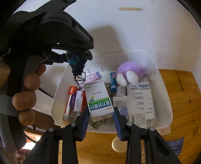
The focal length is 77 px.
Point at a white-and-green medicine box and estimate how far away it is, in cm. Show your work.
Location: (99, 99)
Opposite edges: (87, 103), (109, 97)
Size in the image = √((109 − 87)² + (103 − 97)²) = 23 px
Actual size ≈ 3.6 cm
Distance from the camera = focal length × actual size / size in the image = 77 × 3.6 / 23 = 12.1 cm
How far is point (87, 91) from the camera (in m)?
0.133
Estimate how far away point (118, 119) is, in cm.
8.8
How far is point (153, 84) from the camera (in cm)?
20.8
